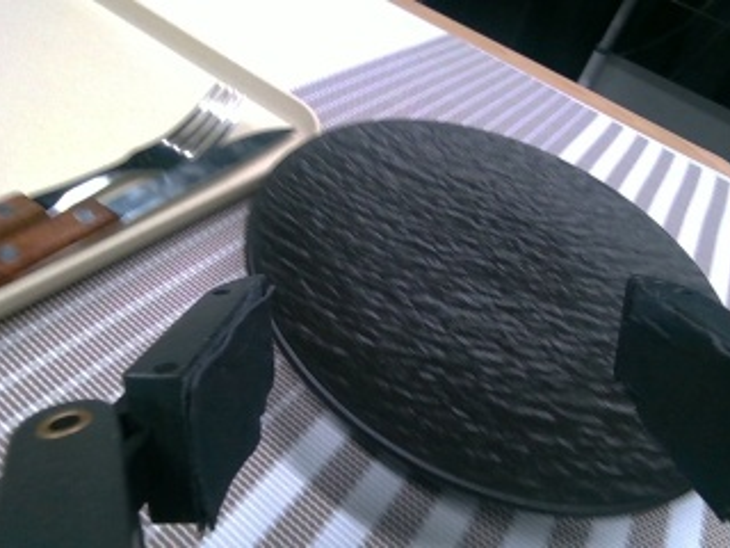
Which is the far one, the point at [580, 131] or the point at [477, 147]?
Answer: The point at [580, 131].
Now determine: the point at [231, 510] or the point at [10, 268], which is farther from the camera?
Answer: The point at [10, 268].
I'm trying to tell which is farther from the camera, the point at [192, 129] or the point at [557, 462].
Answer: The point at [192, 129].
